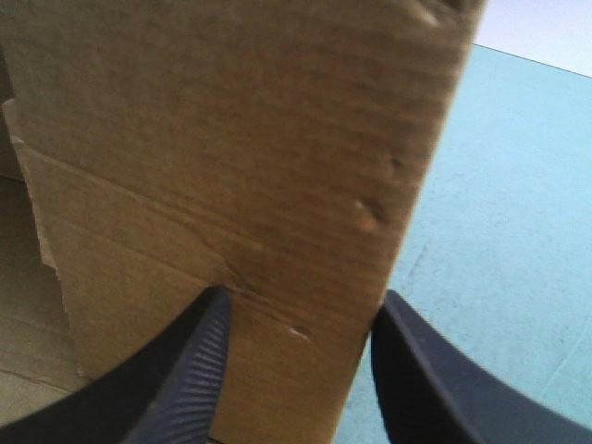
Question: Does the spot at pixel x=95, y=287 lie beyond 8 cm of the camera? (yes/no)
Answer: yes

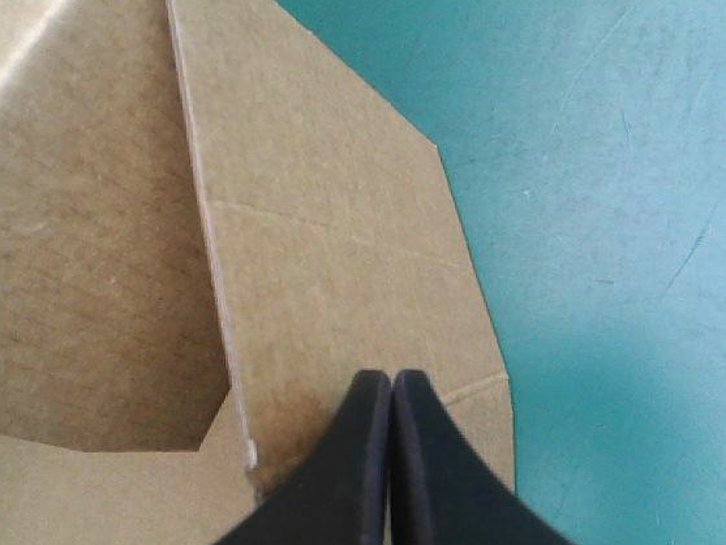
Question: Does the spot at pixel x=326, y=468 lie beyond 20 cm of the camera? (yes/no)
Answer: no

